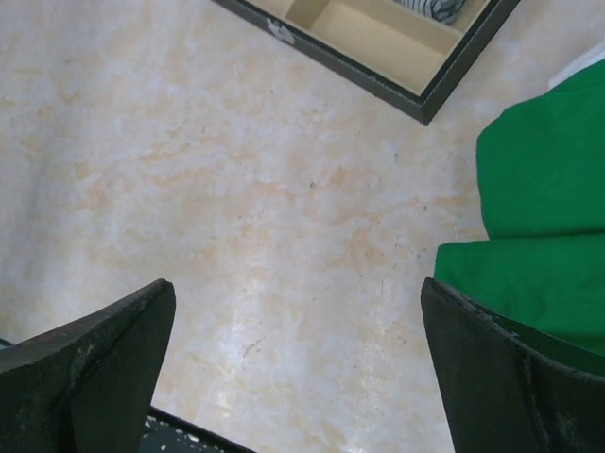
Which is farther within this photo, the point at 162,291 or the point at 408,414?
the point at 408,414

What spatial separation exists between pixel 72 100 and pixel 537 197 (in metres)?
0.581

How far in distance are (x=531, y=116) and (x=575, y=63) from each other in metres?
0.055

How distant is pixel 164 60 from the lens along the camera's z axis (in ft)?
1.660

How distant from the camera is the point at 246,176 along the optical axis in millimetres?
437

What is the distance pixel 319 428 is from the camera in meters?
0.370

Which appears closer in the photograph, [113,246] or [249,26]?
[249,26]

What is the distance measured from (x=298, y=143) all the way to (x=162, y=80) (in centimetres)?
21.0

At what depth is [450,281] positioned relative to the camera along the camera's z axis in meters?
0.250

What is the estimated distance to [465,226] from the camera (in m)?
0.347

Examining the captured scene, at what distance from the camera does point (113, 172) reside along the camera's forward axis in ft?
1.678

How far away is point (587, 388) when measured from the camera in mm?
61

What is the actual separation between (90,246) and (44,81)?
26.9 centimetres

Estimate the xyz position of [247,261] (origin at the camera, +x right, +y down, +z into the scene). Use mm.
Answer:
(-57, 36, 422)

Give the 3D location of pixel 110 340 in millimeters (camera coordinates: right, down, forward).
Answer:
(-46, 27, 98)

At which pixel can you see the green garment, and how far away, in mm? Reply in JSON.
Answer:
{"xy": [589, 278], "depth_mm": 203}

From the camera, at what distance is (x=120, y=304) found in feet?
0.371
